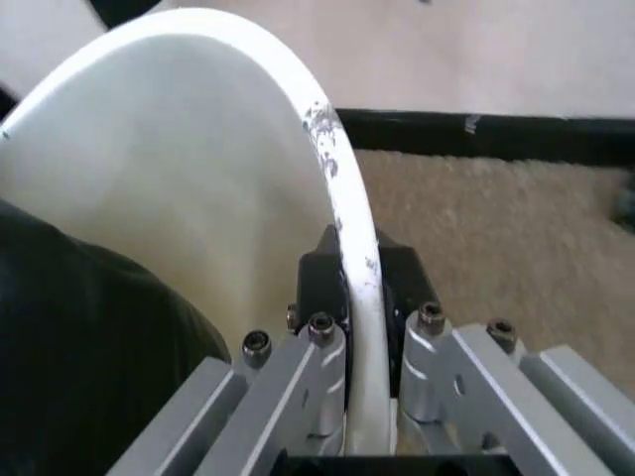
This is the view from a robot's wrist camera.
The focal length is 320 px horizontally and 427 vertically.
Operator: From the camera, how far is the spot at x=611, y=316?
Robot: 0.292 m.
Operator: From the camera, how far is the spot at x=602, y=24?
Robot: 0.237 m.
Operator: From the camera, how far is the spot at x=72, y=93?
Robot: 0.182 m.
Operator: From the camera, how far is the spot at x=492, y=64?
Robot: 0.284 m.
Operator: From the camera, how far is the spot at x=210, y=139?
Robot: 0.189 m.
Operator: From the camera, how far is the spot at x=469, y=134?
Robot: 0.347 m.
